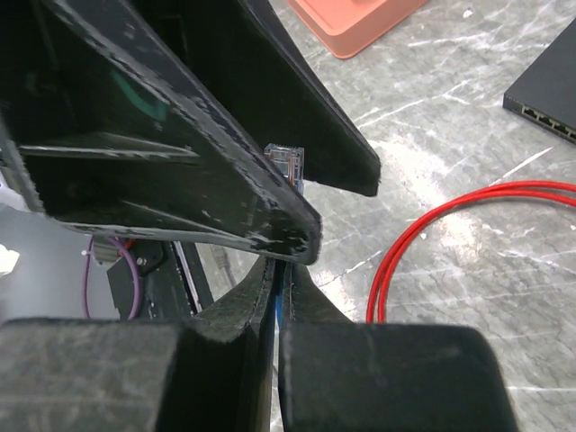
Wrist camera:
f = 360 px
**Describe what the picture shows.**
Black gripper fingers hold a clear cable connector above a grey marbled surface, with a red cable, a dark box with a row of ports, an orange-pink container and a purple cable around them.

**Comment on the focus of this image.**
The scene is mostly clear, though the closest parts of the gripper look a little soft.

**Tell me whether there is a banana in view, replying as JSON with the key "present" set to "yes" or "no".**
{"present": "no"}

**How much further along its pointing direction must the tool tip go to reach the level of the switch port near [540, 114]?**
0.190 meters

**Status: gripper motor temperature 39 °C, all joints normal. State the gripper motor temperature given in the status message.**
39 °C

